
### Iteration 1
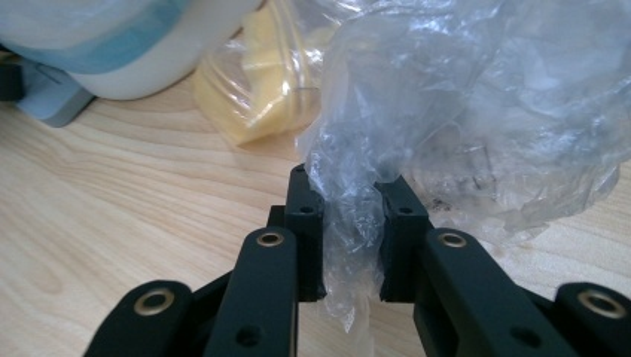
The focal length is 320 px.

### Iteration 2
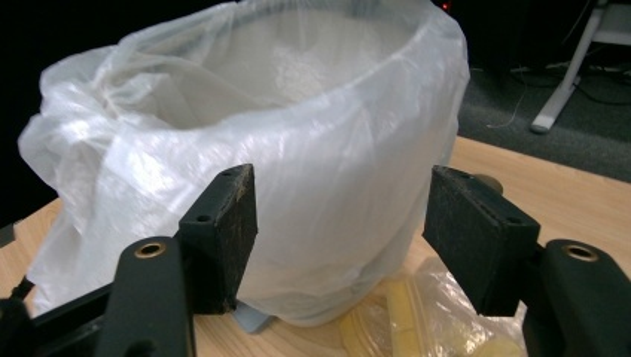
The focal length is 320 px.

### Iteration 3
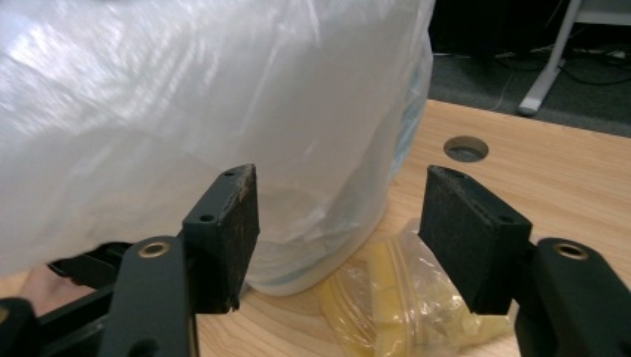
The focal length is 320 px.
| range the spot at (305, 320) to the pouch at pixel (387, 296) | 7.8 cm |
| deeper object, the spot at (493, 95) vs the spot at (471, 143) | the spot at (493, 95) |
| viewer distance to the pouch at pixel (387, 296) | 23.7 cm |
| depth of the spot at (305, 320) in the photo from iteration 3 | 27.3 cm |
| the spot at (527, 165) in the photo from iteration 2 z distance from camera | 41.6 cm |
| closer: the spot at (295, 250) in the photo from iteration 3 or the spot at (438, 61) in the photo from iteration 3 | the spot at (295, 250) in the photo from iteration 3 |
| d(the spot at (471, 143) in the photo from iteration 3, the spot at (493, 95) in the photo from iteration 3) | 127.6 cm |
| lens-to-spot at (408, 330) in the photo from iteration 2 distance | 26.5 cm |
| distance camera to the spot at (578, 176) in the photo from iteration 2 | 39.0 cm |
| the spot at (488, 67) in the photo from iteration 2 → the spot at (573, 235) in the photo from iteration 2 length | 154.2 cm |
